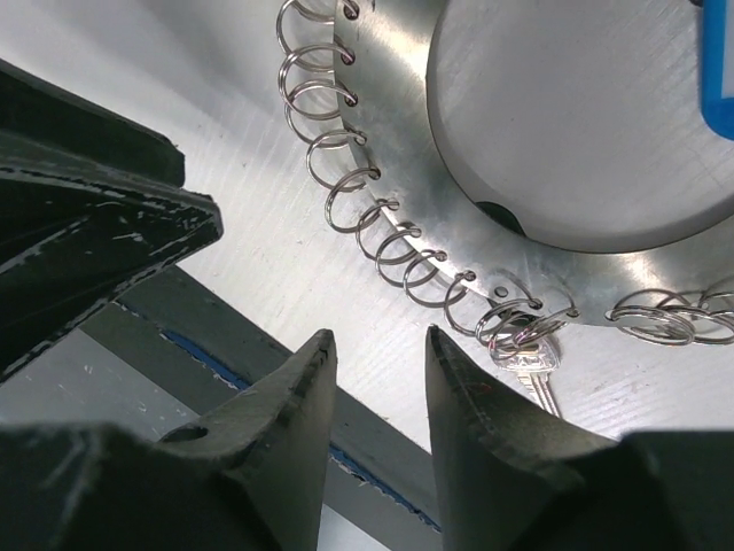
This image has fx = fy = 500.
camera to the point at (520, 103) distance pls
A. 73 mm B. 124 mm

B. 124 mm

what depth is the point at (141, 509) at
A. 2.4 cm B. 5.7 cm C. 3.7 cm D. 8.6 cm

C. 3.7 cm

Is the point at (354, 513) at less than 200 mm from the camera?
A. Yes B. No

B. No

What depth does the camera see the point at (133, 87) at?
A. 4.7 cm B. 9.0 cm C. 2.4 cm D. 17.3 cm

D. 17.3 cm

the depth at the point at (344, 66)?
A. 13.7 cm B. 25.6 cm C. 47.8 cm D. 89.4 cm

A. 13.7 cm

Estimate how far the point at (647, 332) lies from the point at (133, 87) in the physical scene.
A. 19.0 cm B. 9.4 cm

A. 19.0 cm

